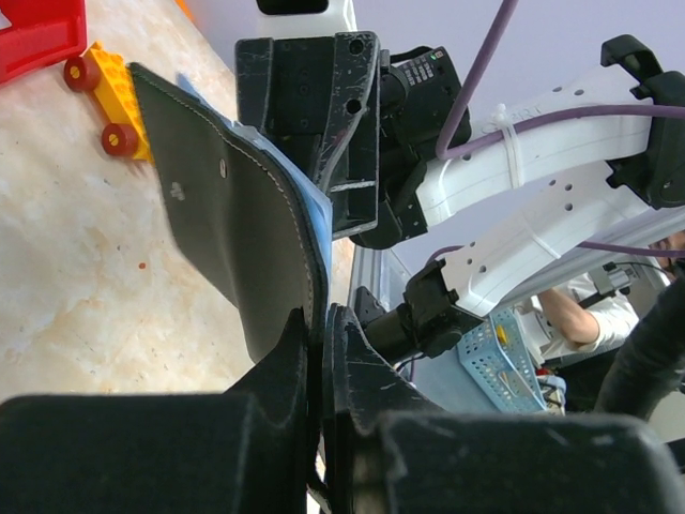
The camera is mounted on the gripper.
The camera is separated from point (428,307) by 53 cm.
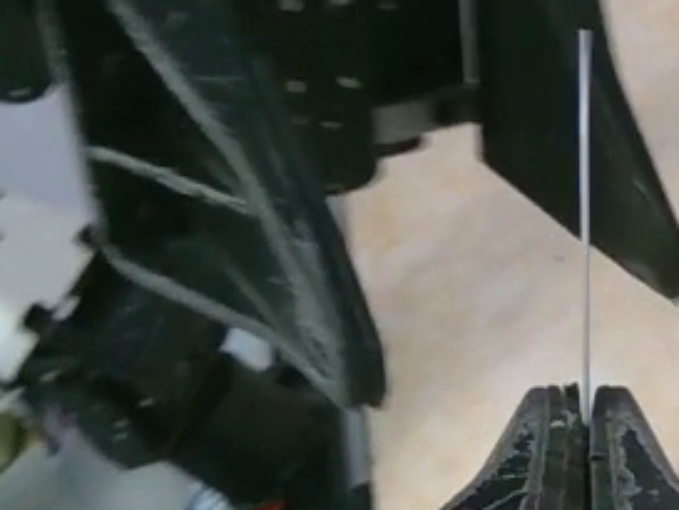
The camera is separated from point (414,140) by 26 cm.
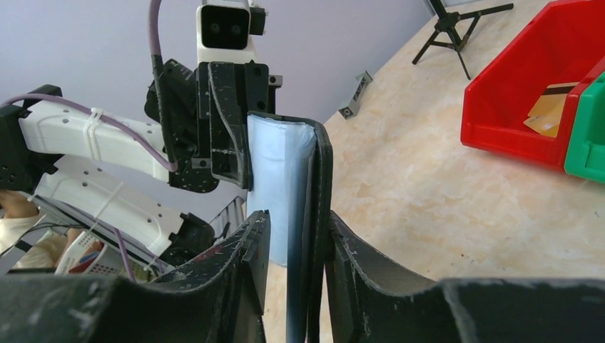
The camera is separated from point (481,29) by 56 cm.
